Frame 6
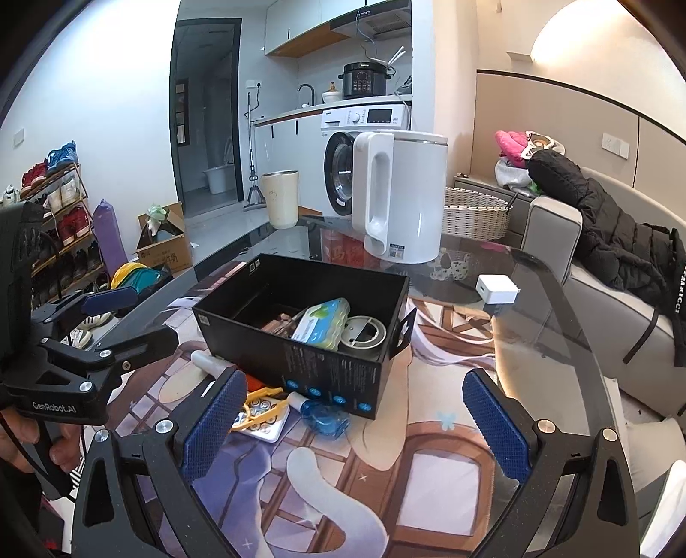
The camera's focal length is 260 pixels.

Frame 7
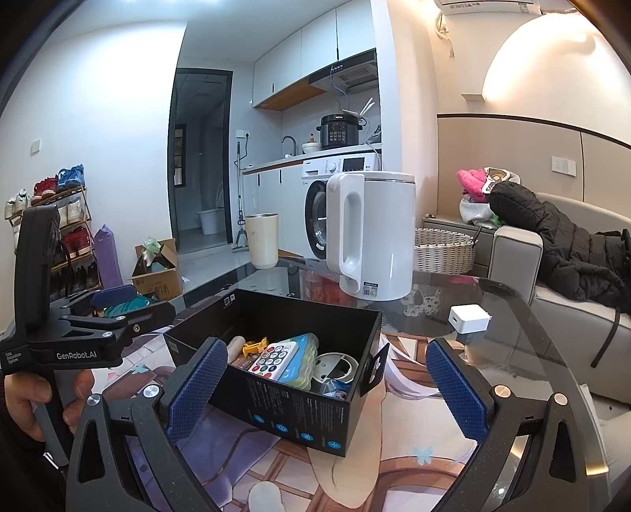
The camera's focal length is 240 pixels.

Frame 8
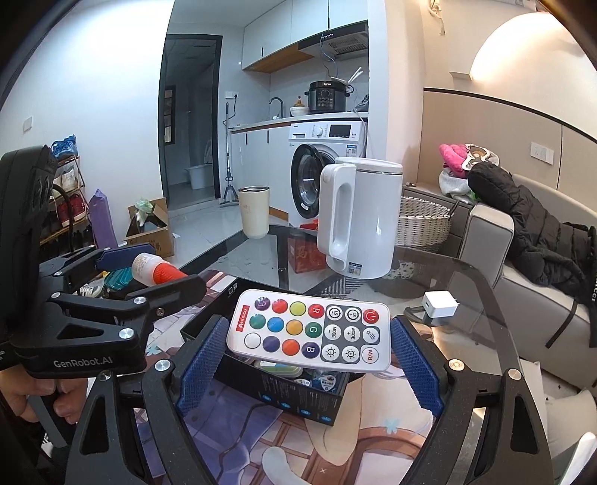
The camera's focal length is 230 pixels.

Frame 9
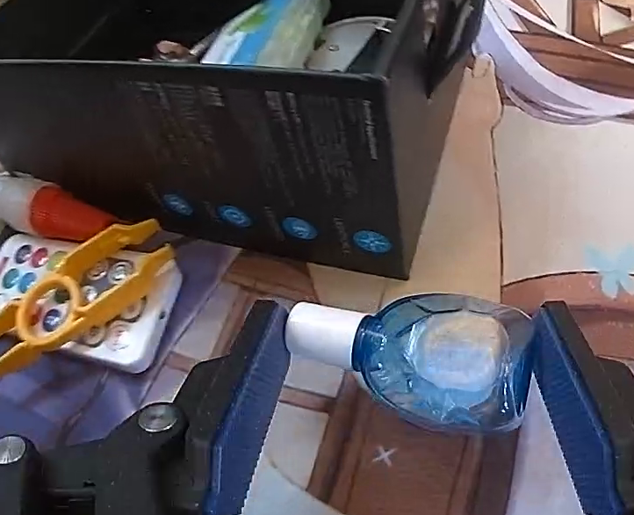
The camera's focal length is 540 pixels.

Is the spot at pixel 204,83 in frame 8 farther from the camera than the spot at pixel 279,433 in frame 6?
yes
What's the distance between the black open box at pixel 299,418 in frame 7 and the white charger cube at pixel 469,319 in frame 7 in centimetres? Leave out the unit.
27.4
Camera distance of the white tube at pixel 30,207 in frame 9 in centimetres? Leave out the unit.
18.0
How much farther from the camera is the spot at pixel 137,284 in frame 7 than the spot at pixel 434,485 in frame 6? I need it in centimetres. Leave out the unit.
99.1
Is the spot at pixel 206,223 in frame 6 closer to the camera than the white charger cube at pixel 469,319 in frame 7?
no
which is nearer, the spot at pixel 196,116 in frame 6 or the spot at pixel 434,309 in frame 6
spot at pixel 434,309 in frame 6
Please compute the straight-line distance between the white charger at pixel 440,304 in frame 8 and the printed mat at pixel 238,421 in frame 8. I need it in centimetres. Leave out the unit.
34.2
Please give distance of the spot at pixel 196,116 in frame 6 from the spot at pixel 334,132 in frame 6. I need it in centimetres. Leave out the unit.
367.2
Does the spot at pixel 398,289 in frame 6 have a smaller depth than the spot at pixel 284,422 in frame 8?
no
